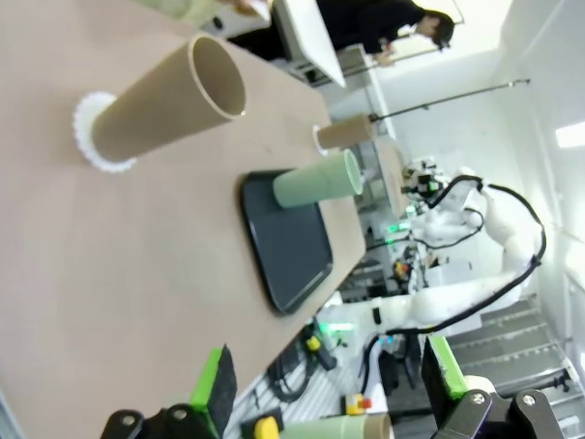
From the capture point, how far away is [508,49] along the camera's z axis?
3524 millimetres

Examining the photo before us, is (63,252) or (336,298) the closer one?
(63,252)

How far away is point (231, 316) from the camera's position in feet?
1.590

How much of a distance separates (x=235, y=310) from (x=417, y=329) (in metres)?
0.732

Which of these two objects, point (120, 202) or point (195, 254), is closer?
point (120, 202)

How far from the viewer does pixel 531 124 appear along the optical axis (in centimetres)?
354.7

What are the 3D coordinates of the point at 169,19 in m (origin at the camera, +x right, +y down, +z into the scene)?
(-0.205, -0.332, 0.497)

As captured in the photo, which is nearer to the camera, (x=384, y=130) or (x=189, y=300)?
(x=189, y=300)

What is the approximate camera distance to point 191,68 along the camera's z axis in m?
0.259

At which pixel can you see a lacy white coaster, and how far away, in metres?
[82, 122], 0.323 metres

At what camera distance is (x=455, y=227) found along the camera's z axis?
92.51 inches

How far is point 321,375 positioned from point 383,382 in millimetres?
1856

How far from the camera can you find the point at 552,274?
374.5 centimetres

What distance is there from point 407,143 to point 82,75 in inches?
185.84

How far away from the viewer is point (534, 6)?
253.8 cm

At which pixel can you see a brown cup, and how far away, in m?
(164, 99), 0.277 m

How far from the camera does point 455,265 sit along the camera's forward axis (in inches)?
107.32

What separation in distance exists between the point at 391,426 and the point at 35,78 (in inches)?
35.66

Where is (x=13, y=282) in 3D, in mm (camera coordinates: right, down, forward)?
(-231, 50, 222)
